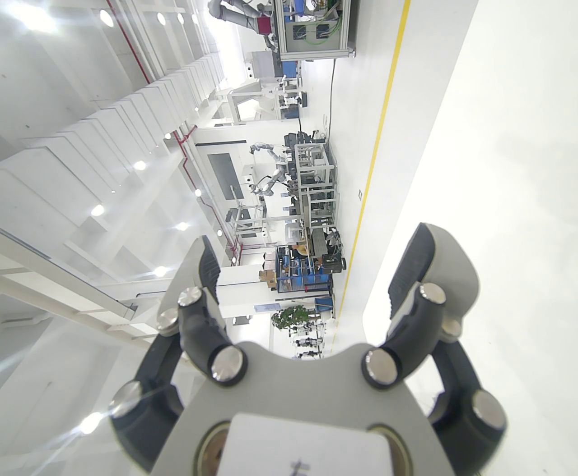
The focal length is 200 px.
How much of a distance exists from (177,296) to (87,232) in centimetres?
554.7

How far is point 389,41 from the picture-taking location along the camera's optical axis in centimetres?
168.8

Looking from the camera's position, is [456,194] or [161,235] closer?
[456,194]

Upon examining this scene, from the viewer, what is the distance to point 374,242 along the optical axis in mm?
2461

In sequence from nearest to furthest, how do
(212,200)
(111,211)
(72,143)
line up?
(72,143) < (111,211) < (212,200)

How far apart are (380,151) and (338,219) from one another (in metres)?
2.412

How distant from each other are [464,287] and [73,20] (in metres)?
6.228

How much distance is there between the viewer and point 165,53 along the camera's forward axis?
16.366 feet

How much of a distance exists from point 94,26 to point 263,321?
8376mm

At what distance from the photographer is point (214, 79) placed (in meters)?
6.113

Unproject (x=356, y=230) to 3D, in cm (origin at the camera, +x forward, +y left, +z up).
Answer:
(319.6, -78.6, -12.1)

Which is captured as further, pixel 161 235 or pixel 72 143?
pixel 161 235

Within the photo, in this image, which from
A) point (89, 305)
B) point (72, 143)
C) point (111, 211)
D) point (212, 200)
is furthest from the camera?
point (212, 200)

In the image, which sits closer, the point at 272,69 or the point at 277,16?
the point at 277,16

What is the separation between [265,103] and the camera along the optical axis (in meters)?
6.513

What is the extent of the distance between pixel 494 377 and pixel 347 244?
3.640 metres

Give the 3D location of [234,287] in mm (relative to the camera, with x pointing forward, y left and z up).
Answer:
(6248, 2257, -2028)

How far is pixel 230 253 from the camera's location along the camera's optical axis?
24.518ft

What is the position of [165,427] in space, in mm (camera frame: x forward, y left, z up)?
(58, 41, -59)

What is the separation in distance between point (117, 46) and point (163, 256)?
474.0 centimetres

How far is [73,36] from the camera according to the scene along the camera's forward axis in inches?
133.12

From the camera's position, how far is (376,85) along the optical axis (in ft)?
6.622

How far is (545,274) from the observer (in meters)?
0.185
